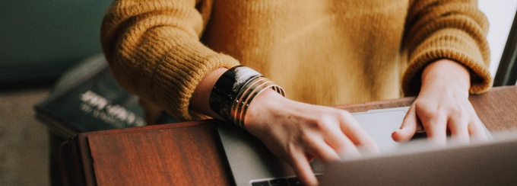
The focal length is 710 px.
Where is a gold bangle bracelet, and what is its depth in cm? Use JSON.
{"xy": [249, 97], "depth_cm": 74.6}
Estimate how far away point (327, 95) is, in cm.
101.5
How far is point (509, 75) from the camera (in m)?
1.102
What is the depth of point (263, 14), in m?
0.901
